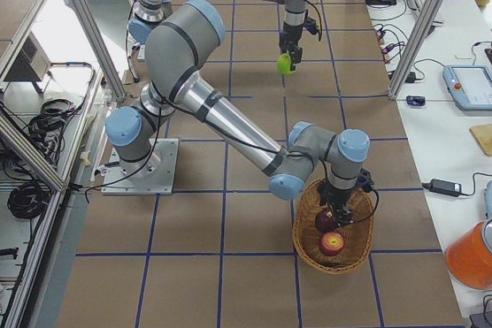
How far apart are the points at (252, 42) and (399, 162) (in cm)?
93.5
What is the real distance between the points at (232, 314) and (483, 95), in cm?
147.2
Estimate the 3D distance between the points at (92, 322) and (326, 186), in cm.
78.3
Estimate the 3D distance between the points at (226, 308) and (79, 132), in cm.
183.9
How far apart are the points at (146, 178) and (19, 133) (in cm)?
92.0
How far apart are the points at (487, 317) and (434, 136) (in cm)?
77.7
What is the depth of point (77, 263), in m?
1.05
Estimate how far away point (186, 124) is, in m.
1.34
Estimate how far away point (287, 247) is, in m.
1.07
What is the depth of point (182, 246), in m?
1.08
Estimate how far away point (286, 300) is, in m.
0.99
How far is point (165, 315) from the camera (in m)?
0.97
